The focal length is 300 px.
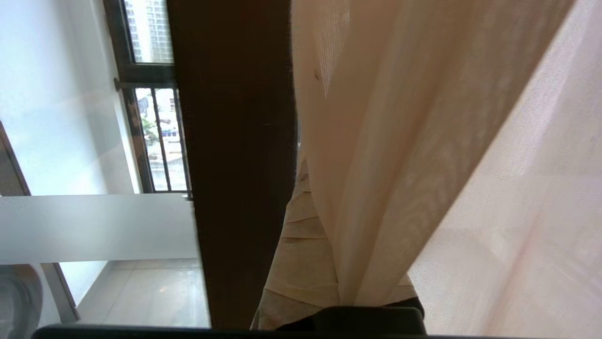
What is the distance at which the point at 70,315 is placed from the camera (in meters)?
1.371

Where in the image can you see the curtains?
(400, 141)

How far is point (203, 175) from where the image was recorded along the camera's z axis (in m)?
0.271

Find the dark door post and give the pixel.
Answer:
(235, 165)
